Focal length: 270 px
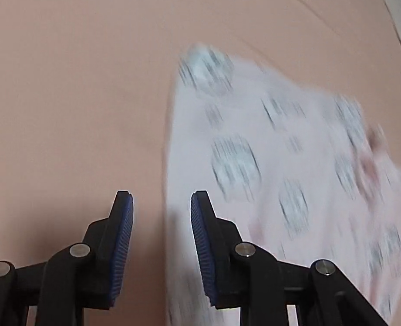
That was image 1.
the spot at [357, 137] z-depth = 0.294 meters
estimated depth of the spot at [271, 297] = 0.064 meters
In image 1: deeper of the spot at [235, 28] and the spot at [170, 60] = The spot at [235, 28]
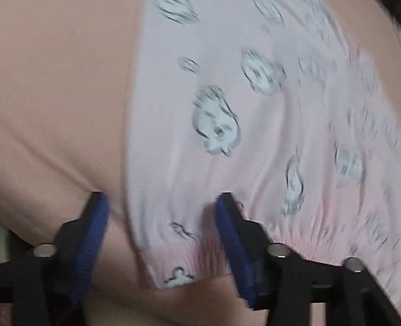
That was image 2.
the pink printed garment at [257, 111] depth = 0.180 meters
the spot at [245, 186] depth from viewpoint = 0.155 meters
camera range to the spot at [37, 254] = 0.068 meters
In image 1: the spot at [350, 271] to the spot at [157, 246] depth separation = 0.069 meters
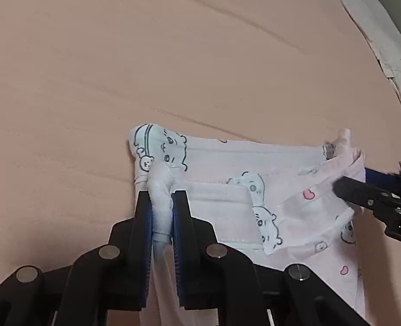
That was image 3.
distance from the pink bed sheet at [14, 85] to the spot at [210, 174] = 0.154 meters
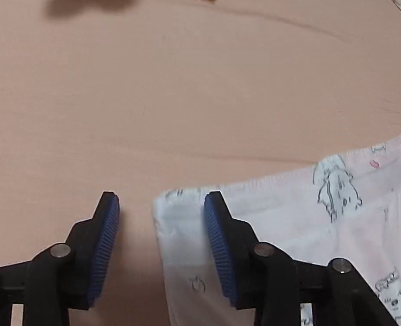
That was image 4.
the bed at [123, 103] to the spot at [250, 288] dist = 0.149 meters
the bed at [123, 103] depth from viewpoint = 0.180 meters
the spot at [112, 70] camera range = 0.191 meters
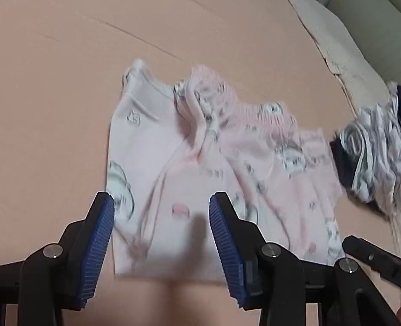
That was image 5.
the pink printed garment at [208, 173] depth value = 0.188 meters
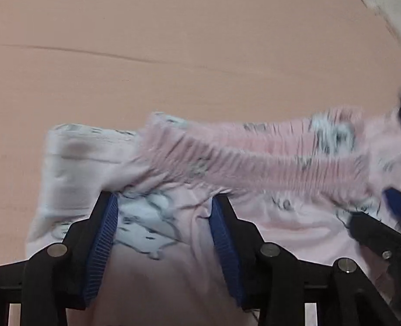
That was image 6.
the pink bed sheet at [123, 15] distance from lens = 0.192 meters
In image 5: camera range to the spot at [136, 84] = 0.190 meters
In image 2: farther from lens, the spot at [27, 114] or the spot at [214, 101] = The spot at [214, 101]
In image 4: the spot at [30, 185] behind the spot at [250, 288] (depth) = 0.065 meters
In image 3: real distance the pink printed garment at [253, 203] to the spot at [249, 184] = 0.015 meters
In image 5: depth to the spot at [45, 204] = 0.137 meters
